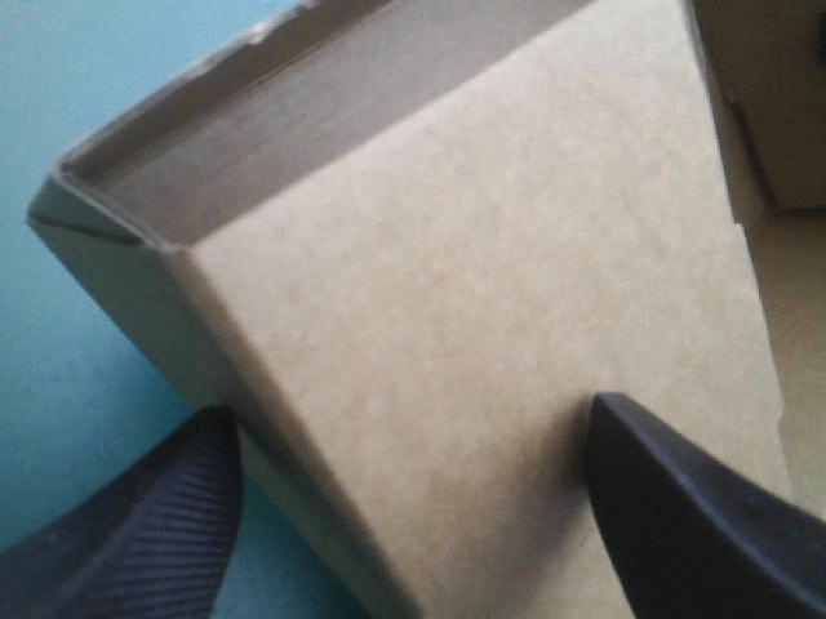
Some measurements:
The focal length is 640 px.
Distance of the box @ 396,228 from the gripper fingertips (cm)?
approximately 4.7 cm
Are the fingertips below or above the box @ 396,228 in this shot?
below
